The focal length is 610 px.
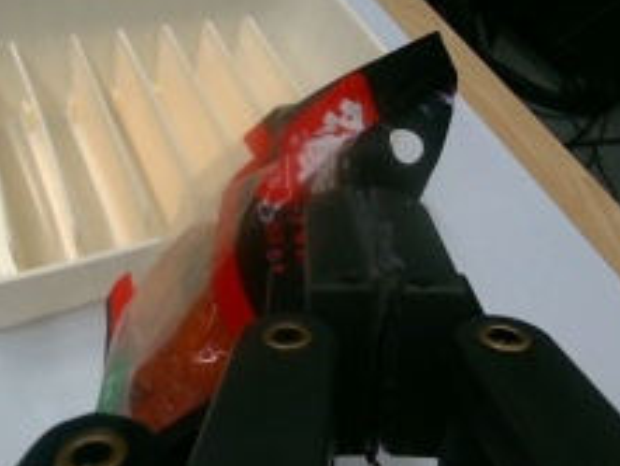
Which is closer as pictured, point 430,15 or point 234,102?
point 234,102

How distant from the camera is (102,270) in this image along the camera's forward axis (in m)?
0.259

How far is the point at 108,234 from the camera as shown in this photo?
12.32 inches

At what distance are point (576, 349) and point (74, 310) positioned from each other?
0.266 m

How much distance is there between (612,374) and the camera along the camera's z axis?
0.337m

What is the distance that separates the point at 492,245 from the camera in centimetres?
37.5

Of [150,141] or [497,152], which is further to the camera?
[497,152]

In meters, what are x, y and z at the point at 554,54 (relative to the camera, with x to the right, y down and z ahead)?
(0.583, -0.427, 1.452)

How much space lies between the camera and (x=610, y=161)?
146.8 centimetres

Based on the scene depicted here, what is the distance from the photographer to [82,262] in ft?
0.807

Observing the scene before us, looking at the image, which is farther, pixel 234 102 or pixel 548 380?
pixel 234 102

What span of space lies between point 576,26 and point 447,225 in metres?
1.188

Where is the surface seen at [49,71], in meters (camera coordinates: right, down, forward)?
(-0.141, -0.087, 0.324)

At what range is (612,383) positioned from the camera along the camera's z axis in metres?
0.334

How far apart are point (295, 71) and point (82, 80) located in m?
0.125

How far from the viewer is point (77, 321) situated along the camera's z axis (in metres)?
0.285

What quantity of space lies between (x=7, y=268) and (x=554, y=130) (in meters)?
1.433

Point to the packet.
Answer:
(295, 225)

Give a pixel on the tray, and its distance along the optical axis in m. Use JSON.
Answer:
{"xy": [43, 130], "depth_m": 0.329}
